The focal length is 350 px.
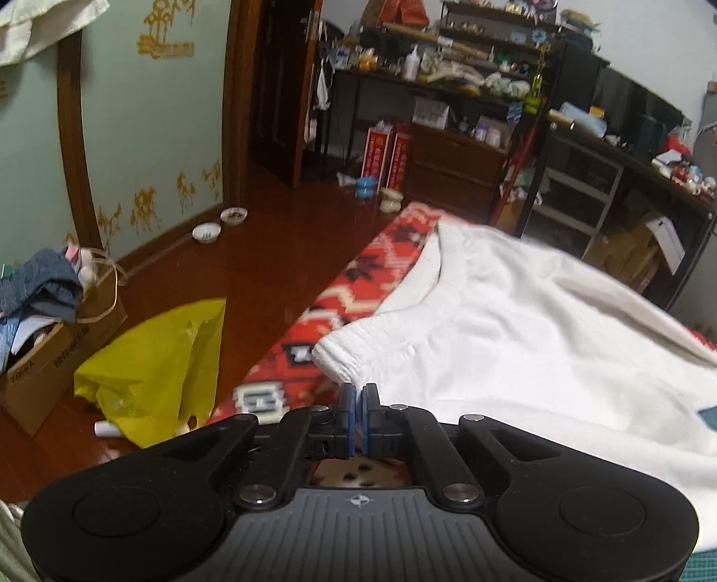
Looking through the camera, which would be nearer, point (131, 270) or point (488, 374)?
point (488, 374)

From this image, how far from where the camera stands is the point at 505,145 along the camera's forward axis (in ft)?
4.848

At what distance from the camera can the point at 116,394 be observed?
0.562 metres

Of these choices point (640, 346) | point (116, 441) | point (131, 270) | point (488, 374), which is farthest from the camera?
point (131, 270)

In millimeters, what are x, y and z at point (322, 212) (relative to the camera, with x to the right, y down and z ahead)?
(-177, -395, 1694)

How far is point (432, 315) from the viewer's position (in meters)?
0.281

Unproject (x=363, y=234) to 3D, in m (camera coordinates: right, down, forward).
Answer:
(0.024, -0.255, 1.549)

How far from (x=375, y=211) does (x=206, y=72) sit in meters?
1.097

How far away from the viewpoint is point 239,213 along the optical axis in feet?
4.927

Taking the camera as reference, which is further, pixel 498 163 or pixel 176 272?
pixel 498 163

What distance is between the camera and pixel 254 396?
0.211m

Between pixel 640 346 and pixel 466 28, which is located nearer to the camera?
pixel 640 346

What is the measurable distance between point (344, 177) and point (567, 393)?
1.995 m

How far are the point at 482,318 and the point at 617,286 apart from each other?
23.0cm

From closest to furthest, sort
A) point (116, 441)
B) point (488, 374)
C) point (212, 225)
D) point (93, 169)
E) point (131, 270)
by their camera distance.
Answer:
point (488, 374)
point (116, 441)
point (93, 169)
point (131, 270)
point (212, 225)

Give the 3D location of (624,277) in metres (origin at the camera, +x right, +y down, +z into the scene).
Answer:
(1.338, -0.090, 1.356)

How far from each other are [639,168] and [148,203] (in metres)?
2.061

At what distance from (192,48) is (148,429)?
124.4cm

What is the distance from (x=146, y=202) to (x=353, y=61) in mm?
1330

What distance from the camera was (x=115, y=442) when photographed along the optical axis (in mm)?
562

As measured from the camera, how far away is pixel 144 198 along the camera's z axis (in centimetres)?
105.5

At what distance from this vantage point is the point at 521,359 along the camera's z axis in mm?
271

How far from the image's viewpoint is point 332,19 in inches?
68.21
